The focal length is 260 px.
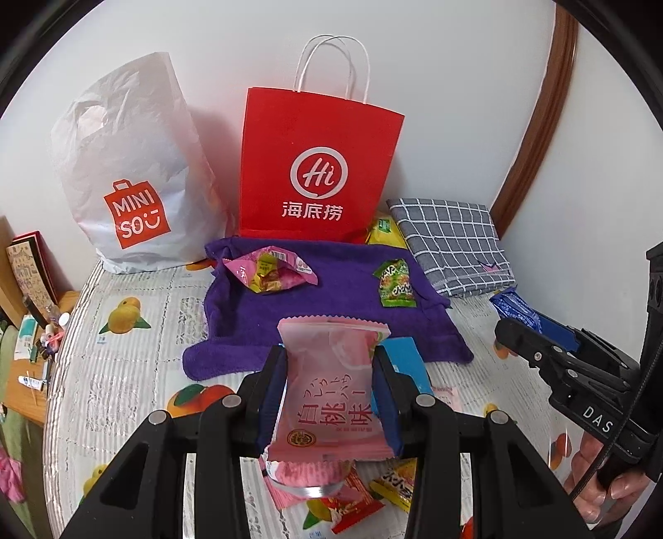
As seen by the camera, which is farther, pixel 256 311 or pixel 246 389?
pixel 256 311

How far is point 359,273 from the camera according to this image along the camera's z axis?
0.434 metres

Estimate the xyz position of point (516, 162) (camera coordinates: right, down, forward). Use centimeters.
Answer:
(53.4, -35.1, 50.2)

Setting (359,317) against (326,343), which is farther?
(359,317)

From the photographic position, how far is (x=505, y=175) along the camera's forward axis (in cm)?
54.1

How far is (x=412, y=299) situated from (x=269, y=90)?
0.376 metres

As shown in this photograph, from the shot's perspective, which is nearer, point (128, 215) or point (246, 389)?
point (246, 389)

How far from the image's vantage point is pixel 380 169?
0.359 meters

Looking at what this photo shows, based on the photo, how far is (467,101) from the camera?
14.75 inches

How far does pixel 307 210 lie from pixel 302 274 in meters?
0.109

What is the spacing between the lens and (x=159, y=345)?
263 mm

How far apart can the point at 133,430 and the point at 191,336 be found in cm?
14.2

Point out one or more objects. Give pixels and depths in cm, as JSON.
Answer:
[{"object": "pink packet", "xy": [332, 386], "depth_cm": 11.1}, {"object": "purple towel", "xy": [332, 307], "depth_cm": 36.8}]

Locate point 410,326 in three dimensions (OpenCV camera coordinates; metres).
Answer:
(0.126, 0.059, 0.368)

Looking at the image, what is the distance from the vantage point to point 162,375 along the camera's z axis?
237 mm

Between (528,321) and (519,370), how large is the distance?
1.011ft

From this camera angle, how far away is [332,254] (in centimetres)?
43.5

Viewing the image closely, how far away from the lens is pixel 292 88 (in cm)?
31.8
